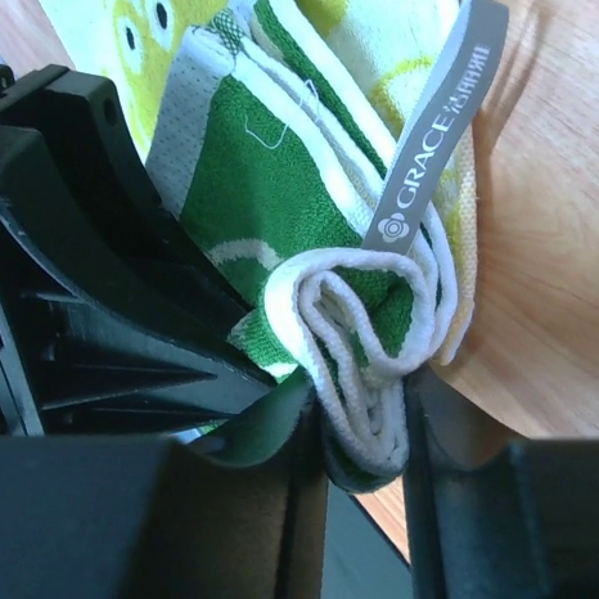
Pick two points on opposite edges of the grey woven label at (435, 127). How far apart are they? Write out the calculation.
Actual size ≈ 1.1 cm
Edge pixels: (412, 116), (459, 138)
Apparent size = sqrt((459 - 412)^2 + (138 - 116)^2) = 52 px
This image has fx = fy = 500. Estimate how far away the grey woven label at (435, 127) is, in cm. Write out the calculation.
Depth = focal length * actual size / apparent size = 500 * 1.1 / 52 = 10.6 cm
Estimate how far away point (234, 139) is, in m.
0.151
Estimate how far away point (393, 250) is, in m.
0.122
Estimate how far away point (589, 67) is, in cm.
9.5
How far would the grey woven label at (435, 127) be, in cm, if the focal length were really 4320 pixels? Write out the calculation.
Depth = focal length * actual size / apparent size = 4320 * 1.1 / 52 = 91.4 cm
